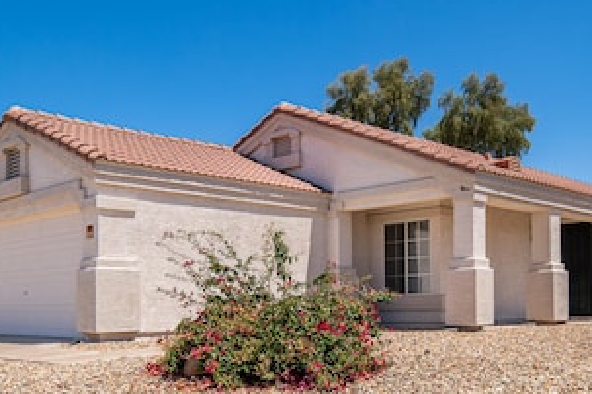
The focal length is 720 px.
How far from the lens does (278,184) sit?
15.3 metres

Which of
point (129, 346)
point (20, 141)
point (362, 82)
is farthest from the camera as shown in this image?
point (362, 82)

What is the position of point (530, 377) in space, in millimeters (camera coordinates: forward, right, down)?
(7864, 2637, 2034)

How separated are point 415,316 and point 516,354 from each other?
240 inches

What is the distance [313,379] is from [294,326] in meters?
0.80

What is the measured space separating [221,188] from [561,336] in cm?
699

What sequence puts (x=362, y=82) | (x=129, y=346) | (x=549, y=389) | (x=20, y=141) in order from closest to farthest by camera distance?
1. (x=549, y=389)
2. (x=129, y=346)
3. (x=20, y=141)
4. (x=362, y=82)

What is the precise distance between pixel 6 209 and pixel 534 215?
11298 mm

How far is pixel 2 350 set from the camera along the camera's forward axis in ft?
39.8

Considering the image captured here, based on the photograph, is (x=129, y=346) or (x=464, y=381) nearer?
(x=464, y=381)

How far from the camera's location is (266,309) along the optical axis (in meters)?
8.61

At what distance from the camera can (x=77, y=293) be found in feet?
43.5

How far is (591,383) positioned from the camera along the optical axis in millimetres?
7559

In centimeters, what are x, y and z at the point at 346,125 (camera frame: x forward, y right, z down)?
(1634, 116, -159)

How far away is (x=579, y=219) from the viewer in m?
17.3

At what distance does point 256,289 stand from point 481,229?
6.05 metres

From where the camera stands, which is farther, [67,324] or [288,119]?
[288,119]

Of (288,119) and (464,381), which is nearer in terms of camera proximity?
(464,381)

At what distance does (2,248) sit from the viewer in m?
16.3

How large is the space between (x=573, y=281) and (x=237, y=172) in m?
9.77

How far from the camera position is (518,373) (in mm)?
8112

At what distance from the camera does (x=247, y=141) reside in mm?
18815

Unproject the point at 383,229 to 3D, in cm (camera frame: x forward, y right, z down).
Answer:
(1689, 208, 77)
